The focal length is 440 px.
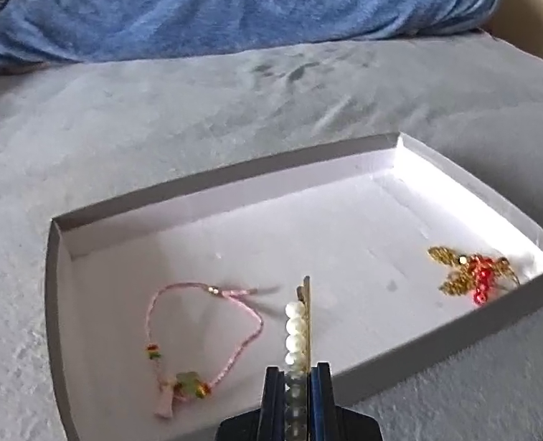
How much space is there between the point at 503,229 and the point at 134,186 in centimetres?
30.8

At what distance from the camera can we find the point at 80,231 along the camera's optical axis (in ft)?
0.962

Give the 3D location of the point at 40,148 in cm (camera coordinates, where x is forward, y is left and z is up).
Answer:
(47.4, 27.6, 9.2)

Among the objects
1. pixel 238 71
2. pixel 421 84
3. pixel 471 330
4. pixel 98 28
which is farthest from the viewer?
pixel 98 28

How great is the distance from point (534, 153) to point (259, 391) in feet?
1.362

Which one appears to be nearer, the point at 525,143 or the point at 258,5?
the point at 525,143

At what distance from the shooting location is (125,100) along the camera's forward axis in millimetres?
579

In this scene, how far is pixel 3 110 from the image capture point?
60.7 centimetres

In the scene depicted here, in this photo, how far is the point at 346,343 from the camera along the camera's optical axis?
0.231 metres

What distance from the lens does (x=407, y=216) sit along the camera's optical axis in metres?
0.324

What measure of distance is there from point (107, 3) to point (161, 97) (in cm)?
44.1

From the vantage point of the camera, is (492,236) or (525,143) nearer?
(492,236)

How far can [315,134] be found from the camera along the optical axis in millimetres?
467

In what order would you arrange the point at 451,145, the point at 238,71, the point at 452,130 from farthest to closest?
the point at 238,71
the point at 452,130
the point at 451,145

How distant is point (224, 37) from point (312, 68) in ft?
0.970

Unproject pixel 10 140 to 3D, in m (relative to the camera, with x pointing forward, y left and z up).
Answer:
(0.501, 0.341, 0.113)

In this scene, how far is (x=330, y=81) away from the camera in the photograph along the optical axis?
616mm

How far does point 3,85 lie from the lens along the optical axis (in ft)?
2.355

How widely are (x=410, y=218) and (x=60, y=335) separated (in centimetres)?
25.3

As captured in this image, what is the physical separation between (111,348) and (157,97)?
16.81 inches

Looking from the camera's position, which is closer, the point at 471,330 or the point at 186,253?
the point at 471,330

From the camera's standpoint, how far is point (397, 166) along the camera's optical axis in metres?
0.381

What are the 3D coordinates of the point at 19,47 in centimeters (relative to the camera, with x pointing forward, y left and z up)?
(76.6, 52.5, 37.4)
